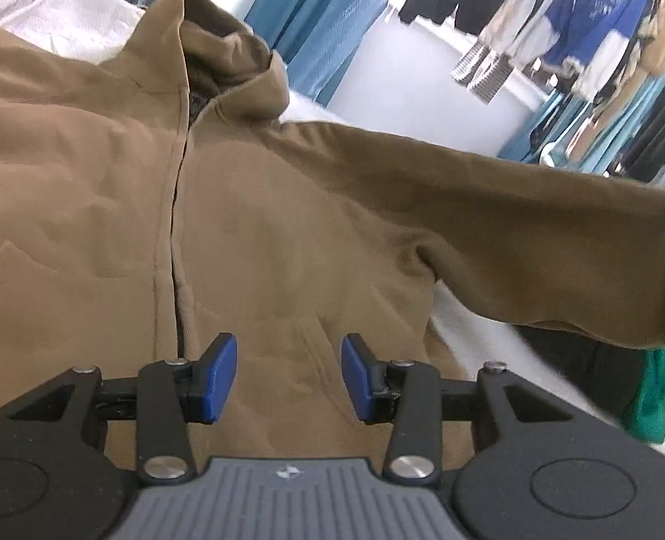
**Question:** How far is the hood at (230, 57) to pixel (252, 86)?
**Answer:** I'd say 95 millimetres.

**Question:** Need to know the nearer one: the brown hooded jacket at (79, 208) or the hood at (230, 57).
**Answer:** The brown hooded jacket is closer to the camera.

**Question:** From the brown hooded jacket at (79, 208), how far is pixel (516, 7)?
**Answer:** It's about 1605 millimetres.

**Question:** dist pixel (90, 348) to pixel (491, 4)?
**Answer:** roughly 1432 millimetres

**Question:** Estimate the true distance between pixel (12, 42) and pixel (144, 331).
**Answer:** They're about 391 millimetres apart.

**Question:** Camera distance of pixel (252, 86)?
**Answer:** It's about 532 millimetres away.

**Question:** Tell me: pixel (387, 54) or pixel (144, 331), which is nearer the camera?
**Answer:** Pixel (144, 331), I think.

